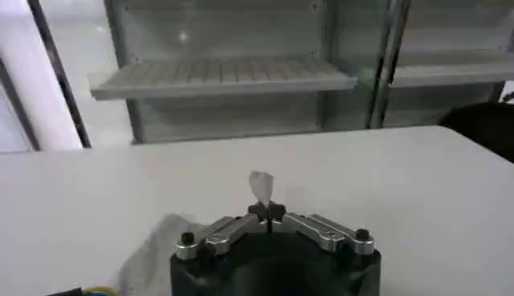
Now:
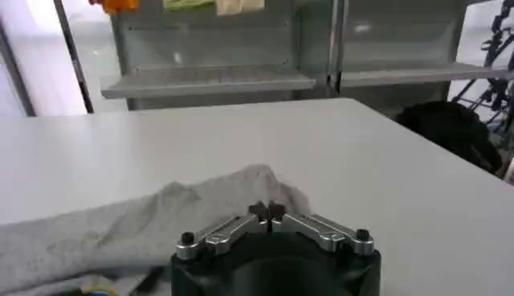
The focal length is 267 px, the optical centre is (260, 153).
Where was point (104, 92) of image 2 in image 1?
[94, 91]
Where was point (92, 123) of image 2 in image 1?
[52, 178]
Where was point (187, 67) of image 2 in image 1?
[196, 56]
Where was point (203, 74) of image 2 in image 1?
[216, 67]
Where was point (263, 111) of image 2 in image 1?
[326, 155]
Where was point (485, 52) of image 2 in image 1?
out of view
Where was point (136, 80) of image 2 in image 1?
[134, 76]
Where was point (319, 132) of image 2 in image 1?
[449, 221]
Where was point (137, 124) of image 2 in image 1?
[125, 184]
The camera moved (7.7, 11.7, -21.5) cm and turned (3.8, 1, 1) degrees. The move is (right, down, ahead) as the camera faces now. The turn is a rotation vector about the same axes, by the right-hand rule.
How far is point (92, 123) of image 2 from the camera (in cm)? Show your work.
Match in image 1: (52, 178)
Lens distortion: small
Corrected for the turn = (52, 178) rotated by (-3.8, -1, -1) degrees = (43, 200)
Disparity in y = 200 - 123 = 77 px
Pixels from centre = 200 - 153 = 47 px
Depth = (focal length * move down - pixels from centre * move ahead) / disparity = (267 * 11.7 - 47 * (-21.5)) / 77 = (3123.9 - (-1010.5)) / 77 = 4134.4 / 77 = 53.7 cm
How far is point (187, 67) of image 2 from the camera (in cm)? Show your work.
Match in image 1: (196, 56)
Lens distortion: small
Corrected for the turn = (196, 56) rotated by (-3.8, -1, -1) degrees = (191, 76)
Disparity in y = 76 - 67 = 9 px, too small to triangulate
Depth: about 144.7 cm
